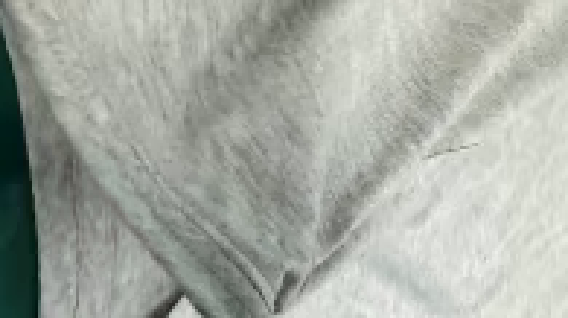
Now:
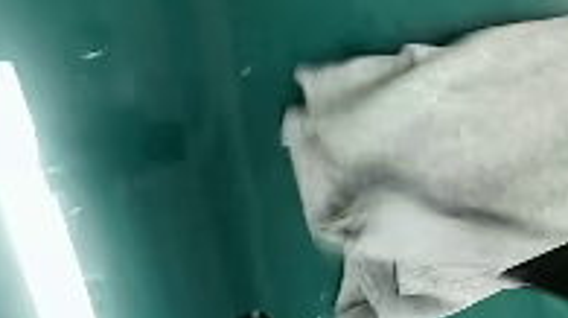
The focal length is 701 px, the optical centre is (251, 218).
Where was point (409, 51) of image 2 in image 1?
out of view
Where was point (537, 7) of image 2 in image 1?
out of view
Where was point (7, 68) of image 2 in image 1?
out of view
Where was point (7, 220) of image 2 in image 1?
out of view
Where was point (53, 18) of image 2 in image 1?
out of view
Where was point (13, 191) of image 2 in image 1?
out of view
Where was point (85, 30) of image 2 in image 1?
out of view
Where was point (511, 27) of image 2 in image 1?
out of view
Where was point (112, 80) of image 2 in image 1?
out of view
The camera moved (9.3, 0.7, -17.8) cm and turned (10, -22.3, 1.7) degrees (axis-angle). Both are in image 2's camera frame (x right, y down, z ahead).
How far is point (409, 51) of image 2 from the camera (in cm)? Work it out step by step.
In image 1: out of view, so can't triangulate
Depth ≈ 36.7 cm
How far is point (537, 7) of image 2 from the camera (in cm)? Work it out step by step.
In image 1: out of view, so can't triangulate
Depth ≈ 37.8 cm
